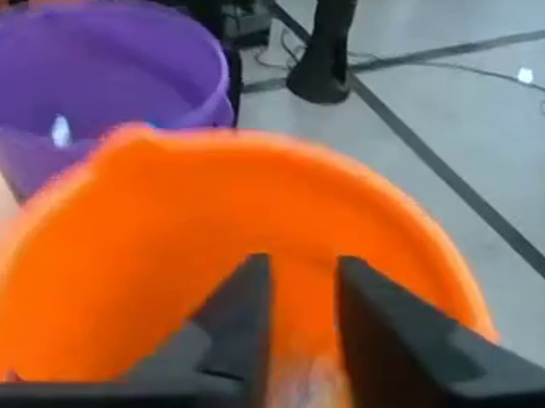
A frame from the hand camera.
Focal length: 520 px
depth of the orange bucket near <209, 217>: 9.2 inches
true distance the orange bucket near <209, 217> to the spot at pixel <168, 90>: 5.7 inches
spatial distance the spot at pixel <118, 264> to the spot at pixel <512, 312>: 55.5 inches
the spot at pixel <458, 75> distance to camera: 87.9 inches
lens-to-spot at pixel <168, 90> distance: 13.5 inches
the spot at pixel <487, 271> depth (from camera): 58.6 inches
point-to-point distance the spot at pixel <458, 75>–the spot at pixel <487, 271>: 42.4 inches
